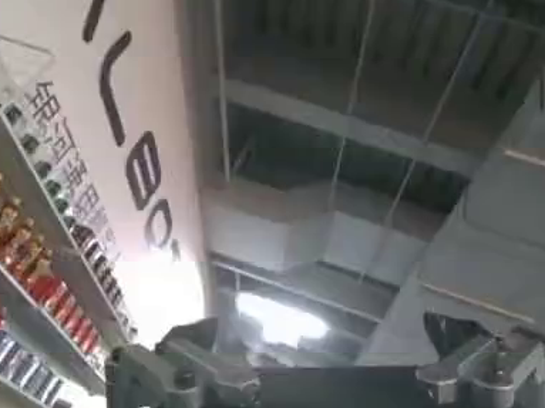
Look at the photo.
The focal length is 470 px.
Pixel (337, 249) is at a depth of 5.34 m.
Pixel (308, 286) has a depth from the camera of 6.03 m.
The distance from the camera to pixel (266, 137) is 4.94 m.
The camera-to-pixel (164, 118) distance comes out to 3.58 m.
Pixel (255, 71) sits 3.83 m from the camera.
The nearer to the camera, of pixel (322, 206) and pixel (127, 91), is pixel (127, 91).
